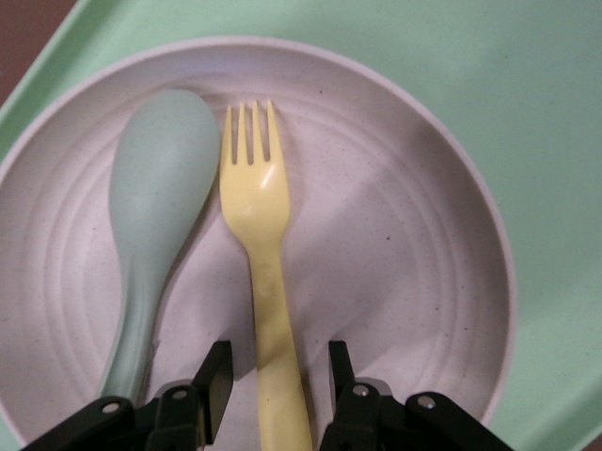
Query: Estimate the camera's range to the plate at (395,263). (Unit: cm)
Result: 15.1 cm.
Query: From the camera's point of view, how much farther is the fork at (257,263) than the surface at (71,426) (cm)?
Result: 4.1 cm.
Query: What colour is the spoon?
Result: Muted grey-green
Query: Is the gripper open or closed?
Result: Open
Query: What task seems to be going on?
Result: The gripper seems to be about to pick up the fork from the plate.
